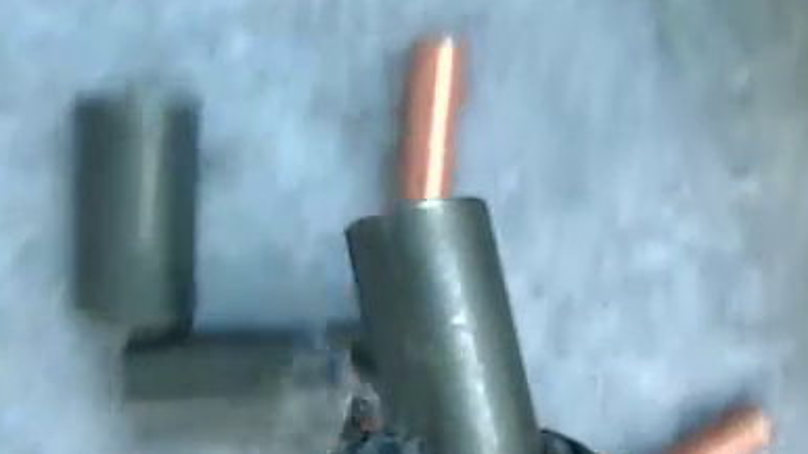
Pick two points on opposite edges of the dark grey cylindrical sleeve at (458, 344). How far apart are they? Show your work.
Real size ≈ 1.5 cm
Edges: (375, 363), (514, 332)
Size in the image = √((514 - 375)² + (363 - 332)²) = 142 px
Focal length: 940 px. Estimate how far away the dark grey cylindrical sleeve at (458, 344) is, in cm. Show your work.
Distance from the camera = focal length × real size / size in the image = 940 × 1.5 / 142 = 9.9 cm
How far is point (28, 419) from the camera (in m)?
0.15
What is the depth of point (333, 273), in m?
0.15
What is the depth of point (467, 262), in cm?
9.8
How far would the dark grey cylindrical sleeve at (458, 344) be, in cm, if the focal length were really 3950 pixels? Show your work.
Distance from the camera = focal length × real size / size in the image = 3950 × 1.5 / 142 = 41.7 cm
